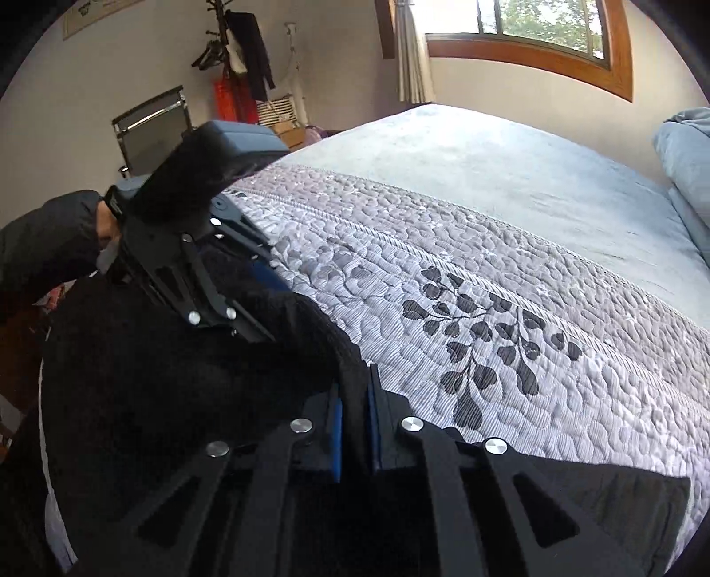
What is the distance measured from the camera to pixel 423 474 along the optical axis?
0.202 ft

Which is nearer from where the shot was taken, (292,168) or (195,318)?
(195,318)

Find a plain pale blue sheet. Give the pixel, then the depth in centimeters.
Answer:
(510, 168), 47.7 centimeters

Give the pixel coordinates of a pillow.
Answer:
[684,155]

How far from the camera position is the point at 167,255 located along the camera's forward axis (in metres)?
0.138

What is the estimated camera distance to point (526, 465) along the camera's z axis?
0.060 metres

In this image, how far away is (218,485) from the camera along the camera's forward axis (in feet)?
0.174

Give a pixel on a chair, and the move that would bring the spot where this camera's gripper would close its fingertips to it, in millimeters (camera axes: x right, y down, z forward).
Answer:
(150, 129), offset (-1327, -1159, 987)

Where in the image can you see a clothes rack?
(223, 31)

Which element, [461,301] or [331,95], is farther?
[331,95]

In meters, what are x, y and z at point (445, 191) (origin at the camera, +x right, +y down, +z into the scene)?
(0.152, -0.185, 0.413)

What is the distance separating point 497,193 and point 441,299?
29.2 centimetres

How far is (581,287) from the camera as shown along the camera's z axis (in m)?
0.231

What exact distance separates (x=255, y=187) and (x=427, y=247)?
0.392 meters

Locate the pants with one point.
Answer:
(155, 377)

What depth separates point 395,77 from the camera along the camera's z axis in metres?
1.445

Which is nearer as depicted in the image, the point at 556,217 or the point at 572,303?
the point at 572,303

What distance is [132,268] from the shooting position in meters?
0.118

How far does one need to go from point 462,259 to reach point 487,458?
9.95 inches

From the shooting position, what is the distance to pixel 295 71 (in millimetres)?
1725

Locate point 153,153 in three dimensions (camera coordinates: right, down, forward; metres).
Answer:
(-1.450, -1.074, 1.341)
